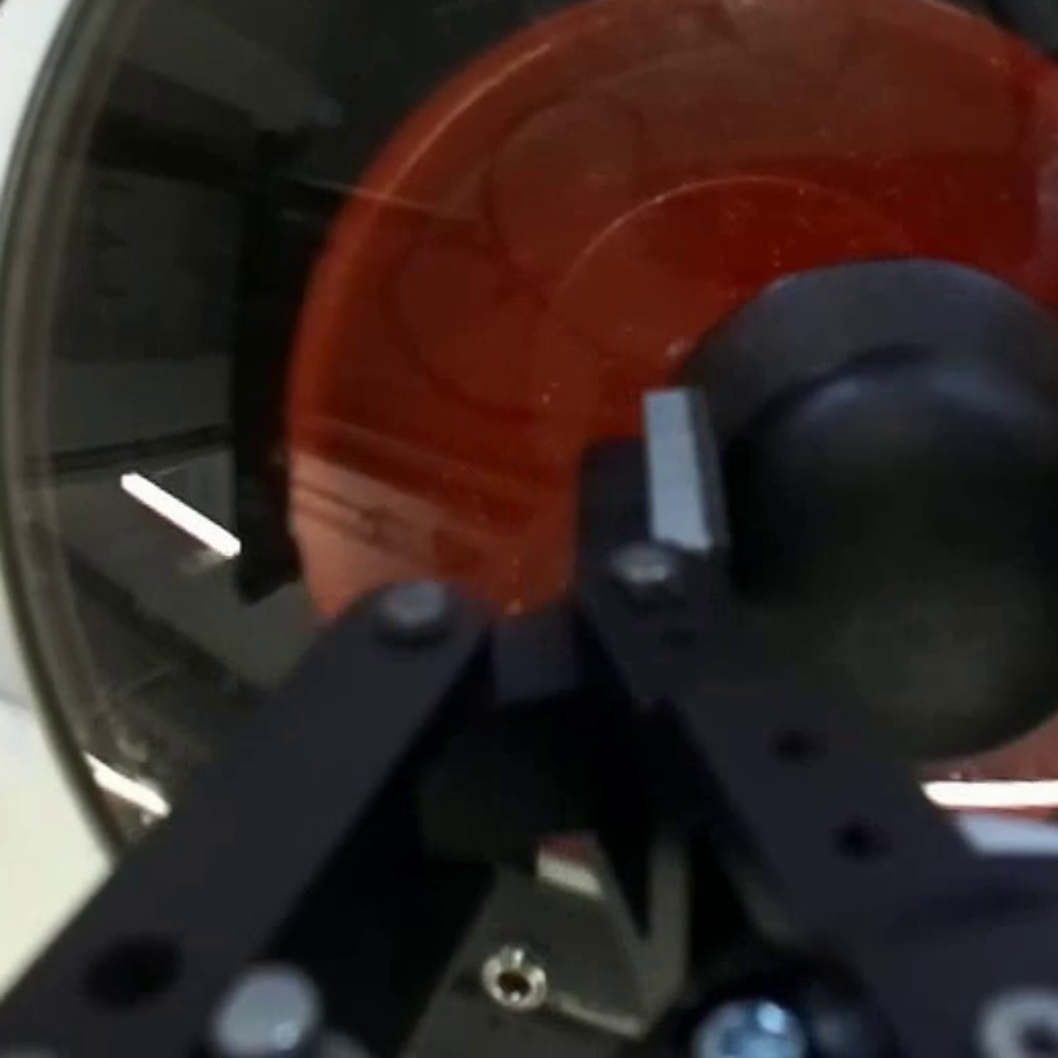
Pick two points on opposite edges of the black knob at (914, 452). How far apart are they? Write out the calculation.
Real size ≈ 5.4 cm
Endpoints: (873, 262), (979, 753)
Apparent size = sqrt((979 - 873)^2 + (753 - 262)^2) = 502 px
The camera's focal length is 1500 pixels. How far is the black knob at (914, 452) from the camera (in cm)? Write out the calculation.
Distance from the camera = focal length * real size / apparent size = 1500 * 5.4 / 502 = 16.1 cm
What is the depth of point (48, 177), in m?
0.21
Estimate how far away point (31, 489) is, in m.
0.21
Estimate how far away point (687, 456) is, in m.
0.15
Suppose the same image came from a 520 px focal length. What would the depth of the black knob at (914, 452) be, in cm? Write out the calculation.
Distance from the camera = focal length * real size / apparent size = 520 * 5.4 / 502 = 5.6 cm
